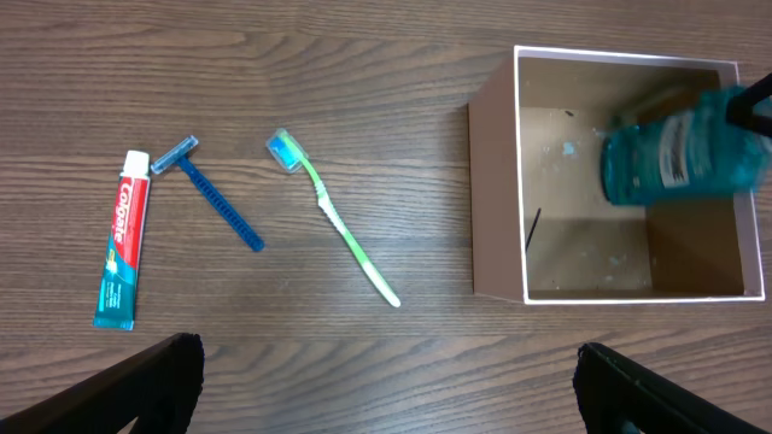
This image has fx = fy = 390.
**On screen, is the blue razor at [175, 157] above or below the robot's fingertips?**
The blue razor at [175, 157] appears above the robot's fingertips in the image.

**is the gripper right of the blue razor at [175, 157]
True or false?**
True

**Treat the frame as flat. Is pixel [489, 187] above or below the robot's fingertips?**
Pixel [489, 187] appears above the robot's fingertips in the frame.

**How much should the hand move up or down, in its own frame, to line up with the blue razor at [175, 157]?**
The gripper's vertical error to the blue razor at [175, 157], expressed in its own frame, is 2.6 centimeters down.

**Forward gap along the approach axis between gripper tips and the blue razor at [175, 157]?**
About 24.6 centimeters.

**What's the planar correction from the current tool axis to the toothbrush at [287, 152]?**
In the gripper frame, pointing the fingers straight at the toothbrush at [287, 152] calls for a shift of 8.7 centimeters left and 2.8 centimeters down.

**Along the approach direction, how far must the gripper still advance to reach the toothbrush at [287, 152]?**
26.4 centimeters along the approach axis.

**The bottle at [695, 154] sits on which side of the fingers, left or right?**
Pretty sure it's right.

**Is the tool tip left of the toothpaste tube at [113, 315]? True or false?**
False

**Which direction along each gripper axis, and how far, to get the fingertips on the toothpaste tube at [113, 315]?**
It's 21.9 centimeters left, 13.5 centimeters down and 17.4 centimeters forward.

